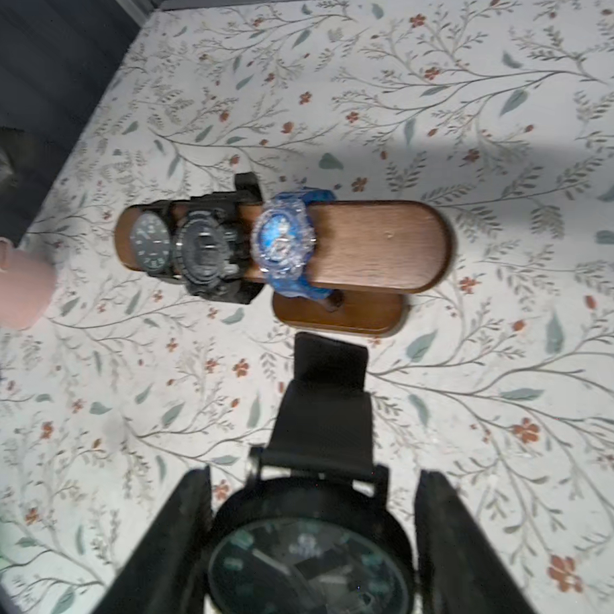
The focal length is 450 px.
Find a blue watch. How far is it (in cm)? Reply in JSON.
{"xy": [283, 238], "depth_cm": 25.1}
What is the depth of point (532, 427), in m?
0.310
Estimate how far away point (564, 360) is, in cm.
31.7
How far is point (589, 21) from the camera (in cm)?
40.7
